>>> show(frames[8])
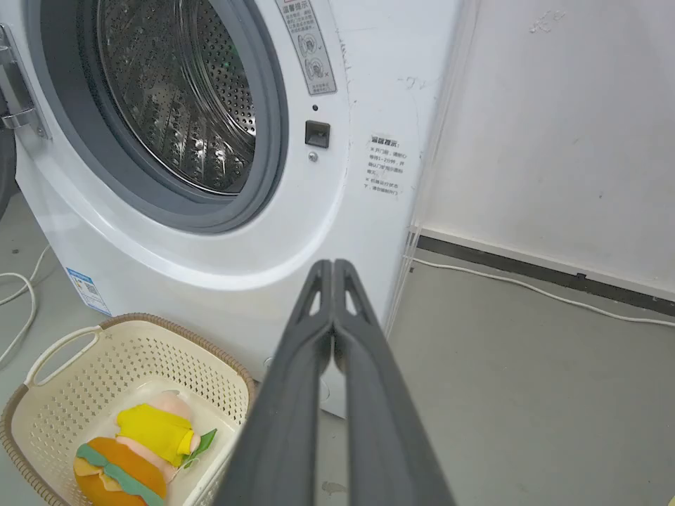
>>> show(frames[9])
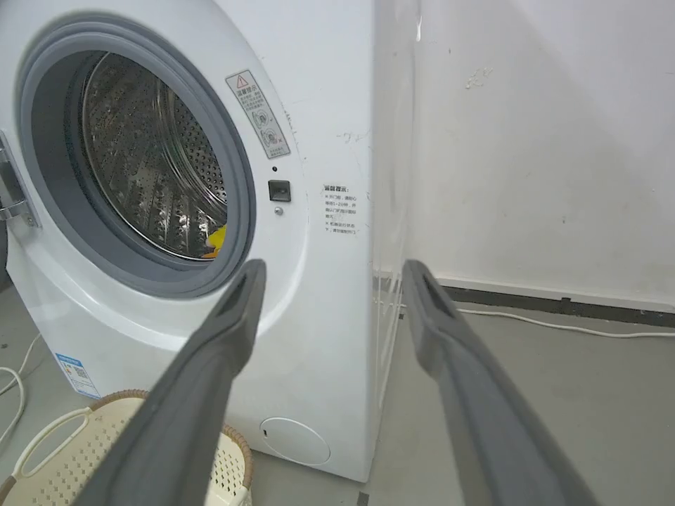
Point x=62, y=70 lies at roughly 37.5 cm from the camera.
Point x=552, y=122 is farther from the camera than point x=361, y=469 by 18.4 cm.
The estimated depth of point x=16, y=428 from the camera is 64.8 cm.
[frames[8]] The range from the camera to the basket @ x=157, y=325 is 53.9 cm.
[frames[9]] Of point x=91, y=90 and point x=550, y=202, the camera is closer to point x=91, y=90.
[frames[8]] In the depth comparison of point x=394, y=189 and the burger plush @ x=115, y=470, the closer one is point x=394, y=189.
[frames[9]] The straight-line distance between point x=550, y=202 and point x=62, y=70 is 88.4 cm.
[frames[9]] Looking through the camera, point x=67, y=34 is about 33.0 cm away.
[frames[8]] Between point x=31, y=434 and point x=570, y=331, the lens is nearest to point x=31, y=434.
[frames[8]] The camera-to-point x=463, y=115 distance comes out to 73.6 cm.
